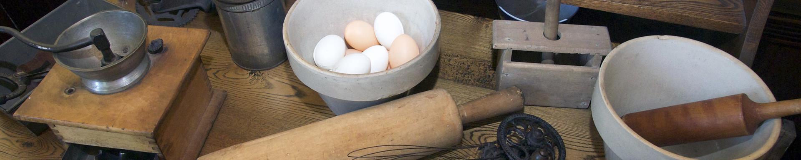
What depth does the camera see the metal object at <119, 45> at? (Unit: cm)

about 78.4 centimetres

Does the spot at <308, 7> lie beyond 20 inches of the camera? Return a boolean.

true

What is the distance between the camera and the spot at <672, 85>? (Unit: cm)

about 76.5 centimetres

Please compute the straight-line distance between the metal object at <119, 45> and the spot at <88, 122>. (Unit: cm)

about 11.4 centimetres

